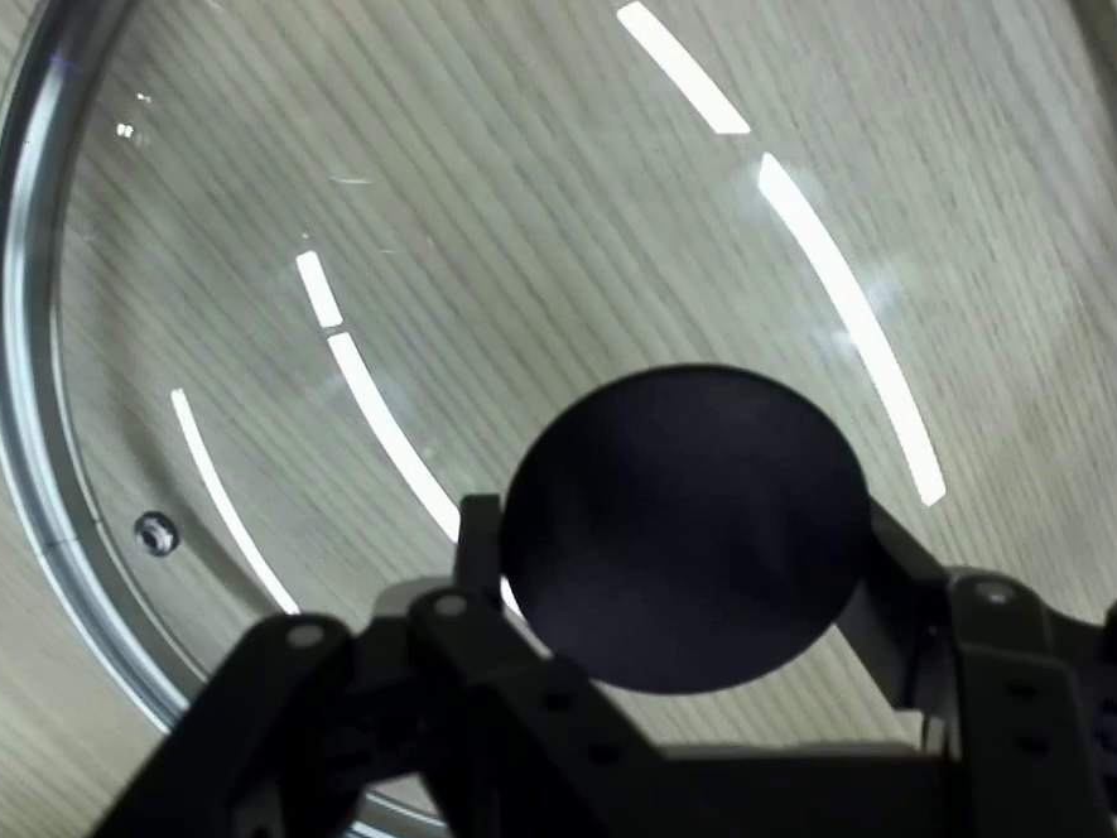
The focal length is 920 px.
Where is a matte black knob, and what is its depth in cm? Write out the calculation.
Position in the image: (685, 502)
Edges: (501, 529), (870, 529)
Span in pixels = 870 - 501 = 369 px
Real span: about 5.8 cm
Distance = focal length * real span / span in pixels = 920 * 5.8 / 369 = 14.5 cm
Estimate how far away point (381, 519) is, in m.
0.246
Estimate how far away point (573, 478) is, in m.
0.145
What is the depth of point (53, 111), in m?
0.179
